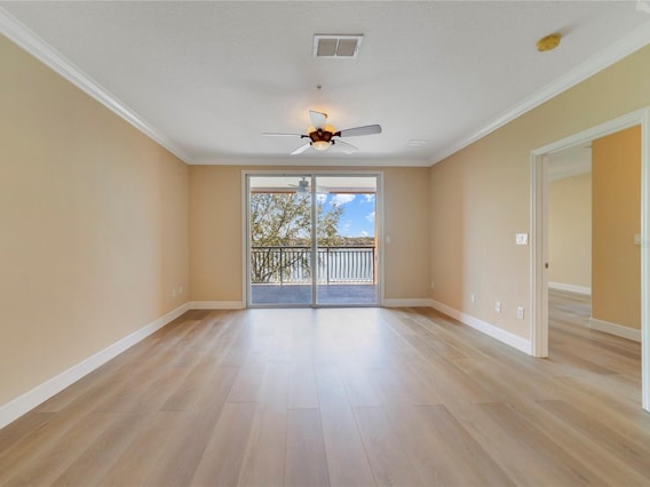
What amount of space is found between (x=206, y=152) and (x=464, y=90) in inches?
144

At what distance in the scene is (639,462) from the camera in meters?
1.59

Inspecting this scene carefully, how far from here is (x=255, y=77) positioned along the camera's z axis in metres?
2.45

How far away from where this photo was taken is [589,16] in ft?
6.20

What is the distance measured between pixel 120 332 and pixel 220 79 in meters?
2.70

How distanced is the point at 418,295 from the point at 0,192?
5.26m

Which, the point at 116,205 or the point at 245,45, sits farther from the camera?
the point at 116,205

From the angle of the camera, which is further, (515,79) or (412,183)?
(412,183)

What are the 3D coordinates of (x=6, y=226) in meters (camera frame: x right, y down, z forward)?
(-2.02, -0.11, 1.77)

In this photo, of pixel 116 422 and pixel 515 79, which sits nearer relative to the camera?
pixel 116 422

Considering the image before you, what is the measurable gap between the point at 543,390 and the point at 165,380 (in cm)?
304

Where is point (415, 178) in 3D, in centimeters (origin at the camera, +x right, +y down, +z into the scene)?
(161, -116, 527)

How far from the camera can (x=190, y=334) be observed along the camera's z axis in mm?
3619

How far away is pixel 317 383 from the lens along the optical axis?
7.85ft

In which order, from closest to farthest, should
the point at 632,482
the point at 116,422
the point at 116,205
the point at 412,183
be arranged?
the point at 632,482 < the point at 116,422 < the point at 116,205 < the point at 412,183

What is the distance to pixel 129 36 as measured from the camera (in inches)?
75.9

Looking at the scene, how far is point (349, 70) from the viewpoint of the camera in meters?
2.38

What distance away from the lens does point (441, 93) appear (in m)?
2.81

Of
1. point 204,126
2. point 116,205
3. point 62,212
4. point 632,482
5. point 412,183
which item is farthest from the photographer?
point 412,183

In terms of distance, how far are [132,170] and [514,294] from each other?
14.7ft

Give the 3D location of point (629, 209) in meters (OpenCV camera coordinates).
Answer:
(3.71, -0.41, 3.70)

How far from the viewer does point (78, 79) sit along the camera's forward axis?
2.35 metres

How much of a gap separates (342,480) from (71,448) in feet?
5.02
